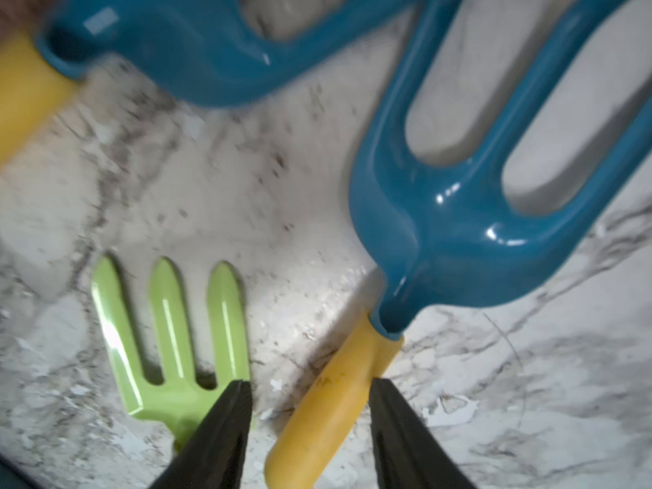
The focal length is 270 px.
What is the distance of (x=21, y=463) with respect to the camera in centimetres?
18.1

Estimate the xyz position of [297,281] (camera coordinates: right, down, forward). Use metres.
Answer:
(-0.012, 0.014, 0.111)

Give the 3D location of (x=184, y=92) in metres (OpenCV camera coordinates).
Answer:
(-0.046, -0.046, 0.084)

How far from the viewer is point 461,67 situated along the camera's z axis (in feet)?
0.268

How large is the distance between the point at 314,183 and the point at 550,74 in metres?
0.072

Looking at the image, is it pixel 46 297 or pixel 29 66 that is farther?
pixel 46 297

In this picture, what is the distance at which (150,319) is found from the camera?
0.406ft

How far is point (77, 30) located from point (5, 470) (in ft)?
0.954

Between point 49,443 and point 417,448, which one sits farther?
point 49,443

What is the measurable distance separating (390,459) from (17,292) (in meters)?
0.179

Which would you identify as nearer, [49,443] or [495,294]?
[495,294]

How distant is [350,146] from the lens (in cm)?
9.1

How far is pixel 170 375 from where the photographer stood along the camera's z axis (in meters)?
0.127

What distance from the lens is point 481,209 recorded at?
92 millimetres

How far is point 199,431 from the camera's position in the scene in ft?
0.226

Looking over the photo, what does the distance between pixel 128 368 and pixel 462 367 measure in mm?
155

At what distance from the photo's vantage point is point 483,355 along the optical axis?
12.0cm
